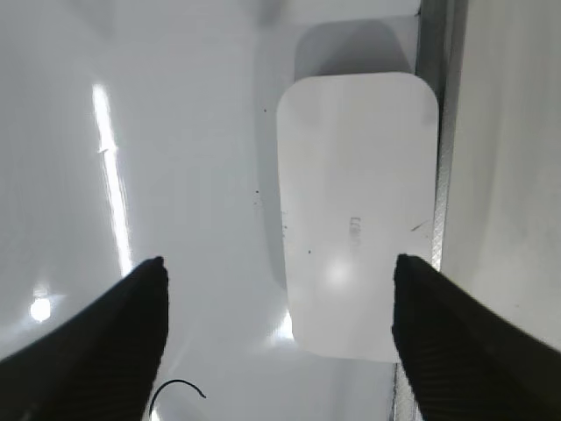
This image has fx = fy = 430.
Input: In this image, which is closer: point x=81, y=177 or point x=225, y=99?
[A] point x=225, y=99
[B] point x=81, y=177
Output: A
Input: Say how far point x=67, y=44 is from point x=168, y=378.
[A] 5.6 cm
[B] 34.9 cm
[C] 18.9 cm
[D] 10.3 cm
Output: C
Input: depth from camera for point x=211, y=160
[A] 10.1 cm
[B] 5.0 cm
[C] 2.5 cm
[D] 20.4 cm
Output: D
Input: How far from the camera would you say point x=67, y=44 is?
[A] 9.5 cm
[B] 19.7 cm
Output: B
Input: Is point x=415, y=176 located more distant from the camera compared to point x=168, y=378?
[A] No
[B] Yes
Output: A
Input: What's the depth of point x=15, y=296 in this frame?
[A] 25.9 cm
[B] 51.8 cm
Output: A
